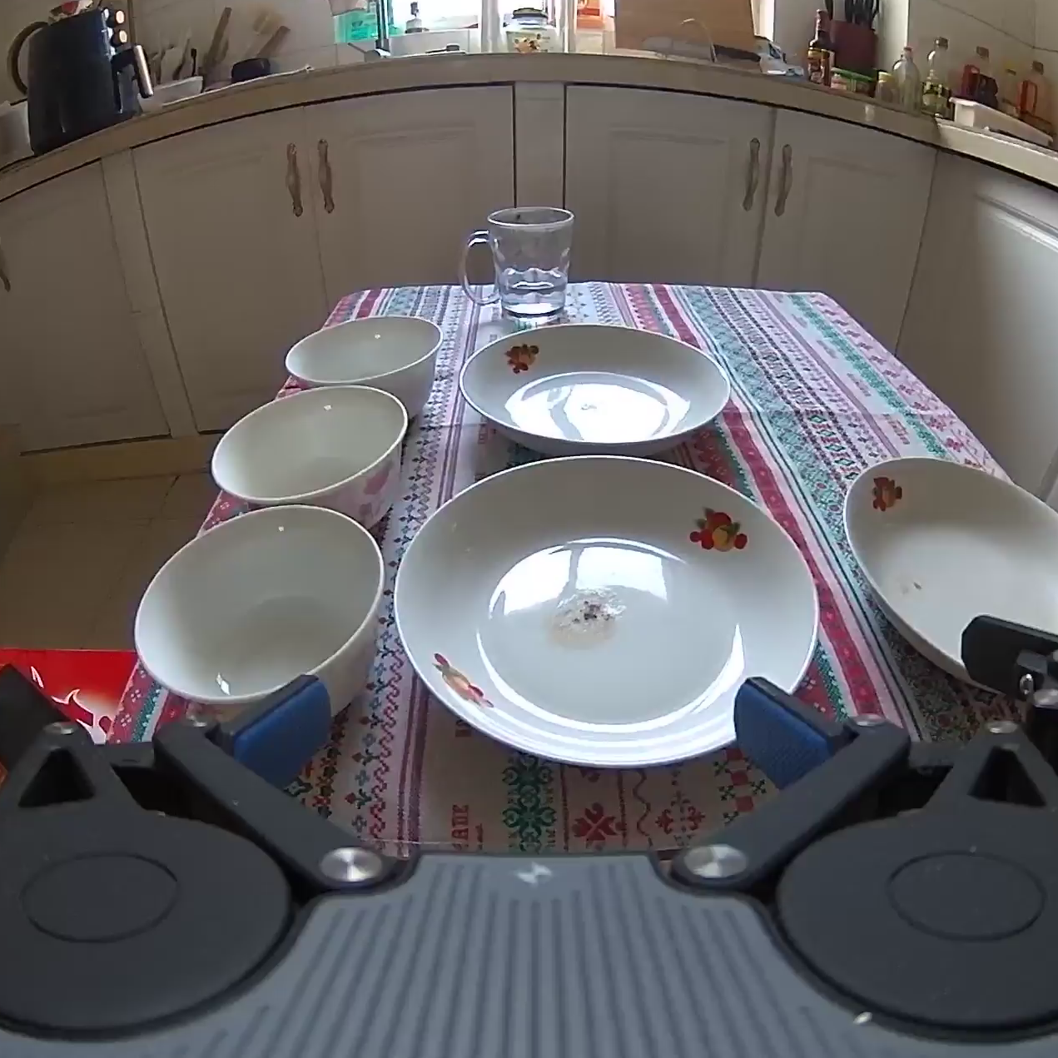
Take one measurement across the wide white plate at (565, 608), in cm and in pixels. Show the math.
Real size ≈ 17.7 cm
Opposite edges: (394, 612), (817, 612)
Size in the image = 817 − 394 = 423 px
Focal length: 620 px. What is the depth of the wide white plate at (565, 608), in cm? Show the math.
Depth = focal length × real size / size in the image = 620 × 17.7 / 423 = 25.9 cm
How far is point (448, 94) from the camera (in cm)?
85.5
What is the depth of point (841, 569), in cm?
30.5
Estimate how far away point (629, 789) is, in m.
0.219
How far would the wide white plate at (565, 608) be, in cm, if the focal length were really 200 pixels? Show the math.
Depth = focal length × real size / size in the image = 200 × 17.7 / 423 = 8.4 cm
